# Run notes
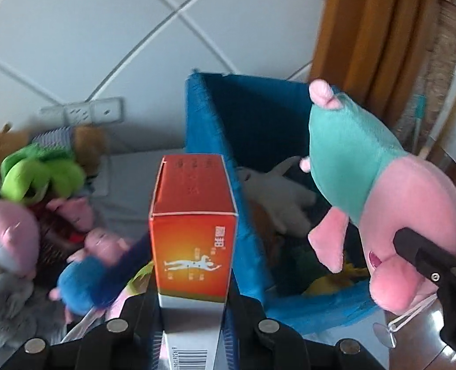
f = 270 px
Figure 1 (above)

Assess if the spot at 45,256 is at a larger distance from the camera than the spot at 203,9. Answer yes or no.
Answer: no
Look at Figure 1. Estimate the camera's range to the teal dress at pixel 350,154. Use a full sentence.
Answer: The teal dress at pixel 350,154 appears at a camera distance of 17.3cm.
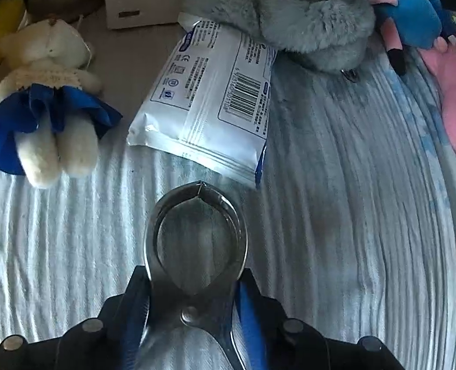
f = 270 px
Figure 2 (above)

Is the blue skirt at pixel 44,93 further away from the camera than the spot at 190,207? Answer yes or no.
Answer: no
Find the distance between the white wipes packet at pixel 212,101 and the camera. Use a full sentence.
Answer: The estimated depth of the white wipes packet at pixel 212,101 from the camera is 13.5cm.
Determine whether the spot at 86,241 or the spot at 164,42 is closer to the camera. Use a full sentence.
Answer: In the depth comparison of the spot at 86,241 and the spot at 164,42, the closer one is the spot at 86,241.
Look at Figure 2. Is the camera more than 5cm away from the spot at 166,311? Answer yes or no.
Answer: yes
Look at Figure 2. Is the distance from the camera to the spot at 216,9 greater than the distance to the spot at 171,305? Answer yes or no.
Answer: yes
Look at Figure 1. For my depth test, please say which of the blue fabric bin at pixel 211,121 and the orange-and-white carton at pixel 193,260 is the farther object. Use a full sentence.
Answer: When the blue fabric bin at pixel 211,121 and the orange-and-white carton at pixel 193,260 are compared by camera distance, the farther is the blue fabric bin.
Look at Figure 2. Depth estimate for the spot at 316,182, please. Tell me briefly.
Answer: The camera is separated from the spot at 316,182 by 15.8cm.
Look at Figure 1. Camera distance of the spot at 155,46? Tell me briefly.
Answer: The spot at 155,46 is at a depth of 66.1cm.
